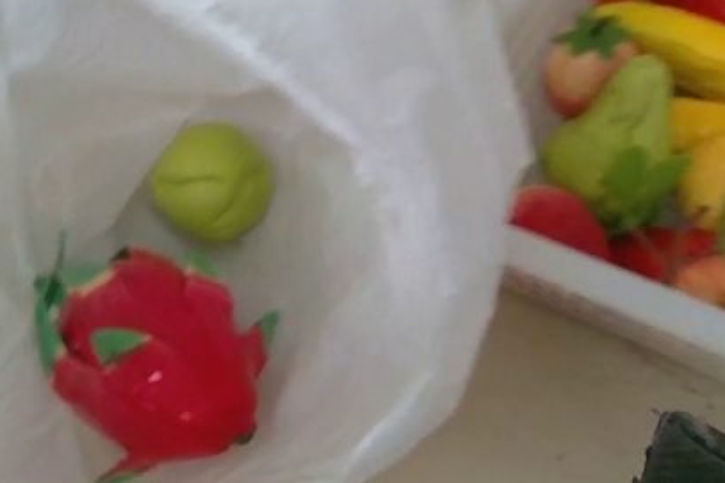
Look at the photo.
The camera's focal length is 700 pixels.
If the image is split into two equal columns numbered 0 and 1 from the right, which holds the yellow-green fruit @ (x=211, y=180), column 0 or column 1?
Column 1
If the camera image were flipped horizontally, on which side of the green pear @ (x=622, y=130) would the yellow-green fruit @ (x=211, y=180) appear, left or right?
Right
